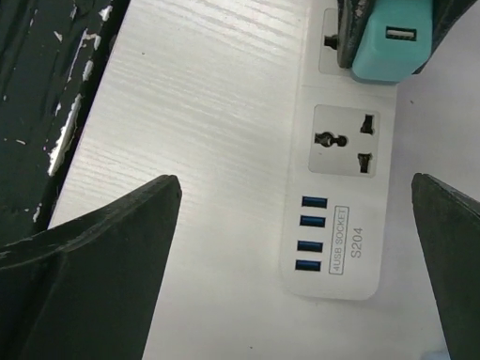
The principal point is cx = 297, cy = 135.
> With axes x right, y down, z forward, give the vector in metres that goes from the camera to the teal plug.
[0.038, -0.034, 0.159]
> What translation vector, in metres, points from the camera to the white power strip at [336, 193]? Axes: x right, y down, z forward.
[0.020, 0.029, 0.203]
